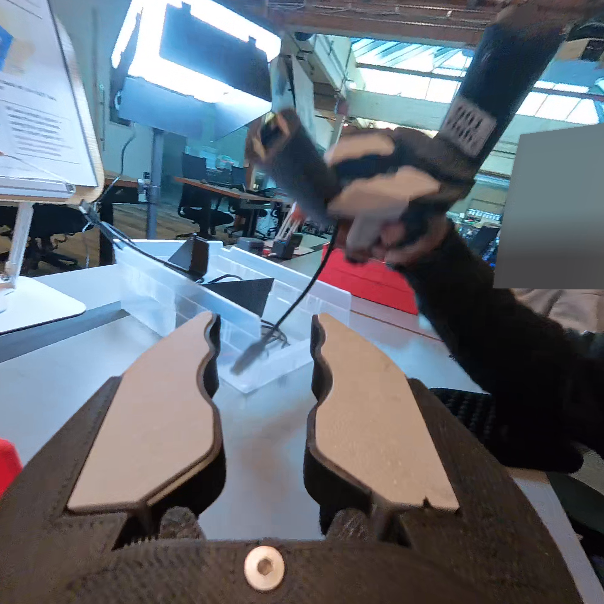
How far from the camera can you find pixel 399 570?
0.05 metres

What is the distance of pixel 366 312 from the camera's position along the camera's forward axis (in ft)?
2.62

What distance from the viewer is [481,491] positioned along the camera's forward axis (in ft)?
0.21

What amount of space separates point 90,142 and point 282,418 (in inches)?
17.66

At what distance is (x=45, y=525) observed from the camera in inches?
1.95

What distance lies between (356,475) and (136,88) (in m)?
0.83

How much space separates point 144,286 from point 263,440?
0.27 m

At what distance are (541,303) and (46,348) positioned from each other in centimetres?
116.2

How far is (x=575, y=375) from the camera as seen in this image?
398 mm

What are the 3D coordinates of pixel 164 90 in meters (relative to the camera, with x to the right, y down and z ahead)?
(-0.286, -0.425, 0.710)

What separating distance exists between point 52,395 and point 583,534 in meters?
0.60

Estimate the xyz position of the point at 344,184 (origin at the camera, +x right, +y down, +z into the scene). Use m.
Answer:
(0.026, -0.075, 0.235)

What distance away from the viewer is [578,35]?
396.8 centimetres

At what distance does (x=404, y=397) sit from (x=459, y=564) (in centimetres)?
3.9

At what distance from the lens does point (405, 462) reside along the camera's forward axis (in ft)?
0.23

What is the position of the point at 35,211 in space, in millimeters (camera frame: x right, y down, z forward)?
(-1600, -530, 1907)

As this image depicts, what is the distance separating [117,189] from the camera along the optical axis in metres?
1.96

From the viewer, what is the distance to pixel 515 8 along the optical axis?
0.24 meters
